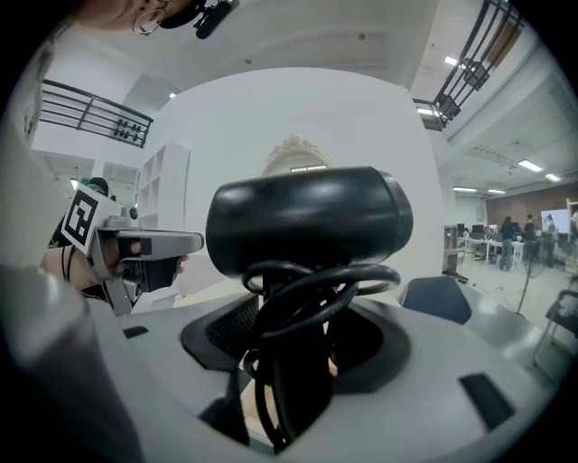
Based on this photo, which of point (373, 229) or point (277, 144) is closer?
point (373, 229)

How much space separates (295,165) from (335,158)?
21.8 centimetres

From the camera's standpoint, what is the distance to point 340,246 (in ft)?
0.28

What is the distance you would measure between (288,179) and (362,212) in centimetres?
5.4

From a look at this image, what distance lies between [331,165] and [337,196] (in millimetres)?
656

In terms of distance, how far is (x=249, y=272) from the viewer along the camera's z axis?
8.8cm

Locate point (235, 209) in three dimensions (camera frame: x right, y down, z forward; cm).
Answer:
(-3.8, -1.3, 8.7)

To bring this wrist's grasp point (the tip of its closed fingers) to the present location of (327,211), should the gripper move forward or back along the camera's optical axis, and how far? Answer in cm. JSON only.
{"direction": "back", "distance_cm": 2.5}

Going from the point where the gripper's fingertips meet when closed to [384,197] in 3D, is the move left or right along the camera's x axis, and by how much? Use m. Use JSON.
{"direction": "right", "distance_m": 0.069}

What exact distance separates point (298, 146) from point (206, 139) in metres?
0.95

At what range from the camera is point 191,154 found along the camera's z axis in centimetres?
107.4

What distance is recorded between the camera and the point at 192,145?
107.0cm

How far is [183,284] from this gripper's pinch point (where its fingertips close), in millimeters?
1387

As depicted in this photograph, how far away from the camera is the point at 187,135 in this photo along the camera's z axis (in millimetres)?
1118

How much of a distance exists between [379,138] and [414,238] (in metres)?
0.54

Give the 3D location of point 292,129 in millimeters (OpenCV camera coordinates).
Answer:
(2, -578, 701)

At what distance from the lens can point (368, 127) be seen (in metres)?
0.58

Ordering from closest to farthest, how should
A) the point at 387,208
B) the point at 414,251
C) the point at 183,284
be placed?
the point at 387,208
the point at 414,251
the point at 183,284

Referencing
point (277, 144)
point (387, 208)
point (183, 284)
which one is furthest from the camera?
point (183, 284)

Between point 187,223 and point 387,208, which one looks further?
point 187,223

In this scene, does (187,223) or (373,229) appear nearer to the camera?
(373,229)

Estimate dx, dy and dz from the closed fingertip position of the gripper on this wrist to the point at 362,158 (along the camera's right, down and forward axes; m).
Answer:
(0.364, -0.403, 0.494)

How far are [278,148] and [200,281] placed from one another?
116.8cm

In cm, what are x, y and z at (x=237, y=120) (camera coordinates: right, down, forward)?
(-42.0, -83.8, 86.2)

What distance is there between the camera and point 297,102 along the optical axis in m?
0.69

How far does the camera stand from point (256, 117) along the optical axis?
0.80 meters

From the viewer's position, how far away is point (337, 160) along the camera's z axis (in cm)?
63.5
